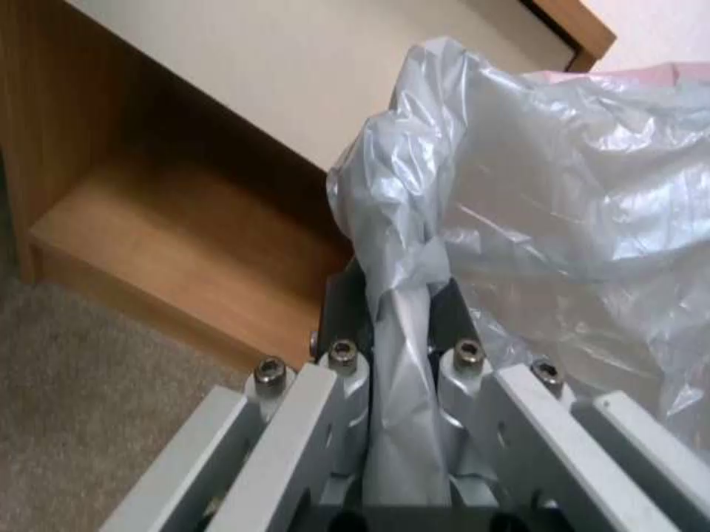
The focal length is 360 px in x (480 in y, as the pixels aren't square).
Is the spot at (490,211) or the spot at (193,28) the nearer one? spot at (490,211)
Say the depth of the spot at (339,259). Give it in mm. 570
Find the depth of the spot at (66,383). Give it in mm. 373
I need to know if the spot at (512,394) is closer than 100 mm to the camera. Yes
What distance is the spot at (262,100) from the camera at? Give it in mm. 263
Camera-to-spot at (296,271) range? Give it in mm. 517
